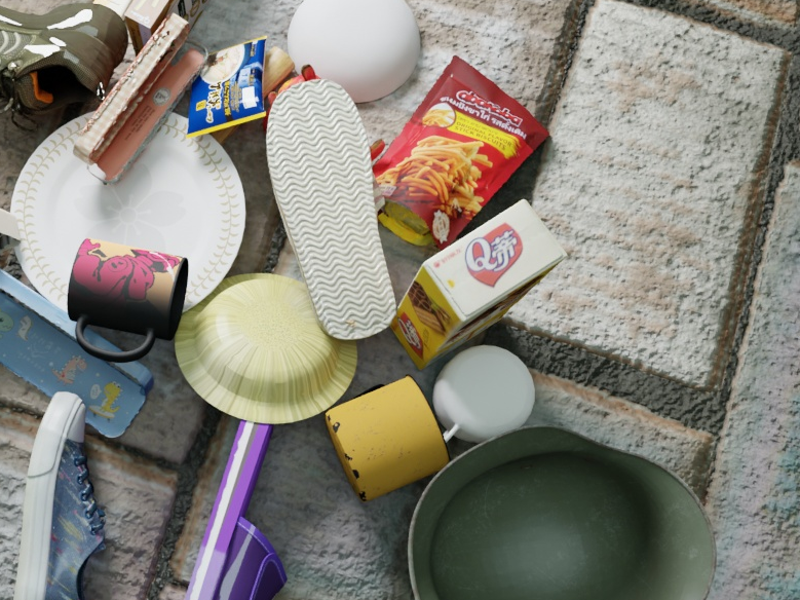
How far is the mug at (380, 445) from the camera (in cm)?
92.9
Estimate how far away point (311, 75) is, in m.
0.948
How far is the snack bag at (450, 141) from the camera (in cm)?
101.7
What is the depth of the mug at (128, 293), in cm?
89.9
